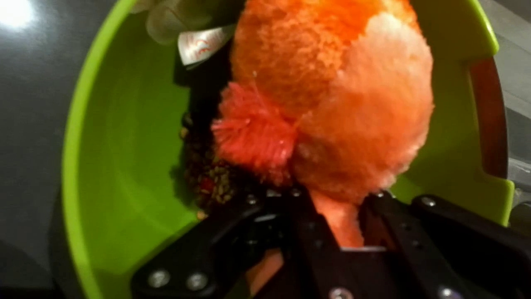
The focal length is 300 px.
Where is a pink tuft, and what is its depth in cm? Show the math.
Pixel: (257, 133)
Edges: (219, 118), (295, 145)
Apparent size = sqrt((295 - 219)**2 + (145 - 118)**2) = 81 px
Real size ~ 3.2 cm
Distance from the camera = focal length * real size / apparent size = 300 * 3.2 / 81 = 11.9 cm
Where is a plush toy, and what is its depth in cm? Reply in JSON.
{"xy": [365, 112], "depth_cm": 11.0}
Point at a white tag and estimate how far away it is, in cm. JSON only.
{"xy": [203, 45], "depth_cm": 13.8}
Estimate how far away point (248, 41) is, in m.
0.117
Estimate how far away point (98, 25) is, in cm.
17.3
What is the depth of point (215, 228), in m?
0.103
